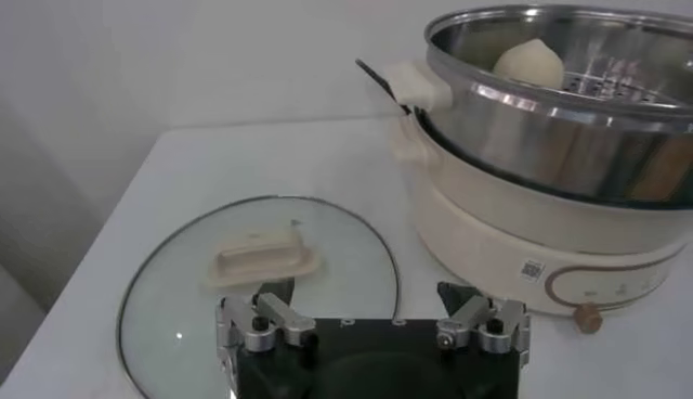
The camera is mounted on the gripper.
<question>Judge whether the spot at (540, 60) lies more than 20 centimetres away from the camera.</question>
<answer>Yep.</answer>
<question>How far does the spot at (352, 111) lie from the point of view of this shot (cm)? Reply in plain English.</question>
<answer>The spot at (352, 111) is at a depth of 66.3 centimetres.</answer>
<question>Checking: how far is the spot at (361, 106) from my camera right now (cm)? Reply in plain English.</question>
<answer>The scene depth at the spot at (361, 106) is 65.9 centimetres.</answer>
